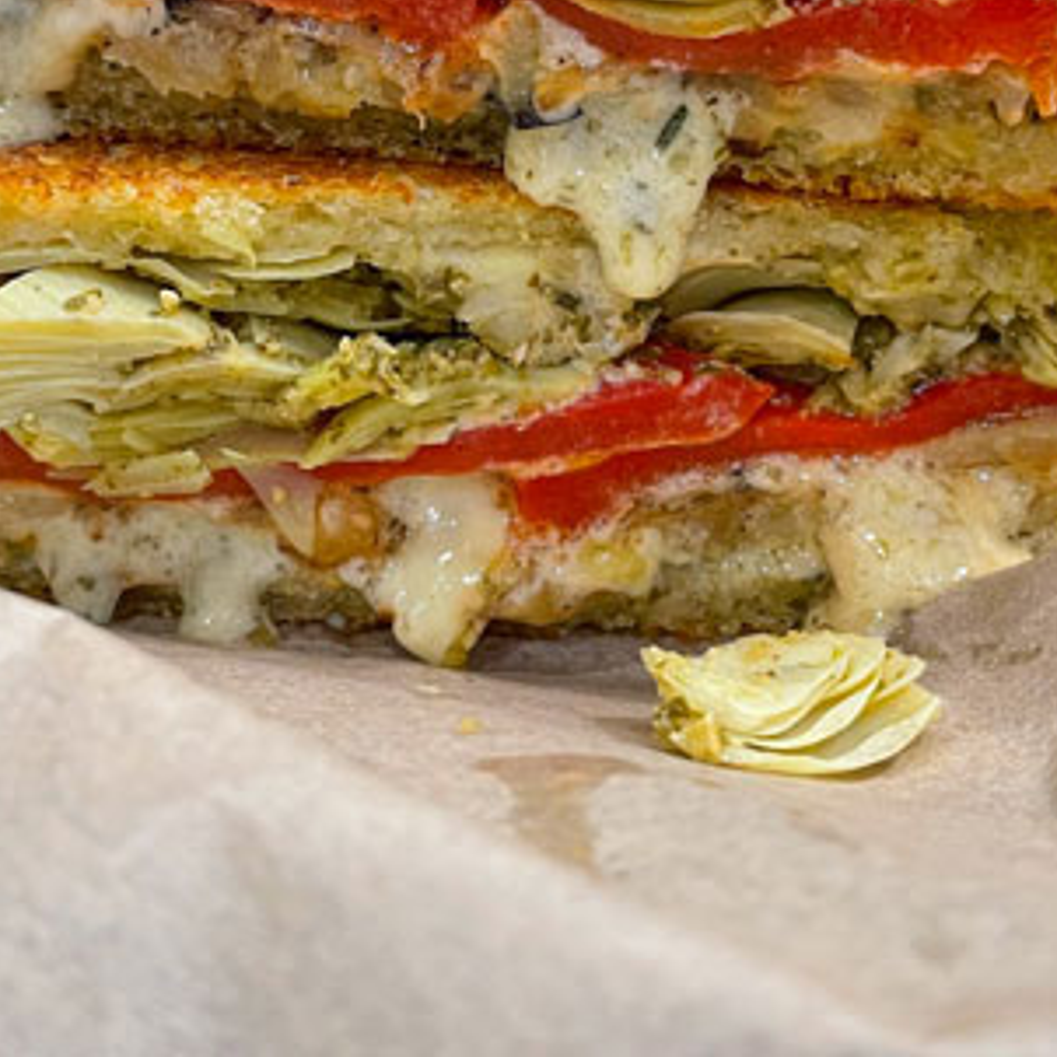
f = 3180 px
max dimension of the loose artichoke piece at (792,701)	0.022 metres
